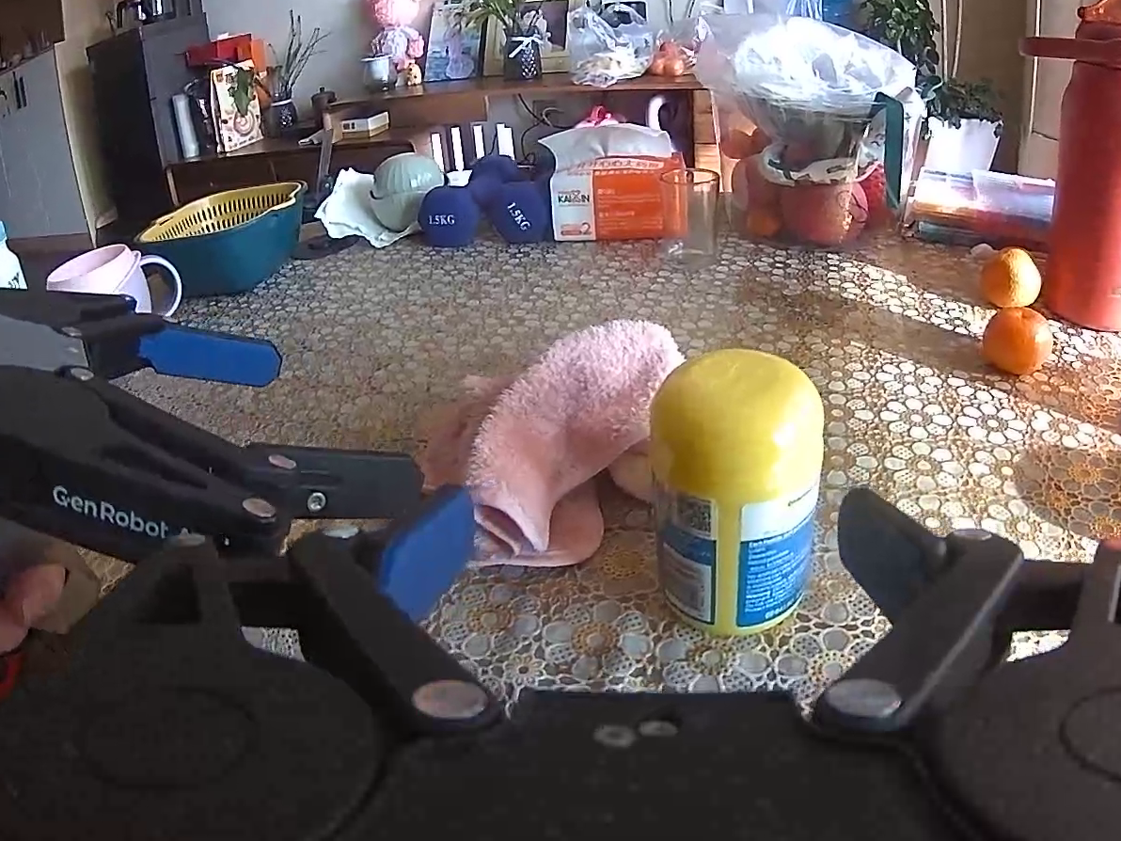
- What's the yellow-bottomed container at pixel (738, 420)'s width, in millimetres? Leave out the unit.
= 57
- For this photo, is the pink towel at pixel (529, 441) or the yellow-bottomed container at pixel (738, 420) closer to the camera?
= yellow-bottomed container
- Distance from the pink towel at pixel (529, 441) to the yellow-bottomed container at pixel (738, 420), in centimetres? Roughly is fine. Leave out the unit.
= 12
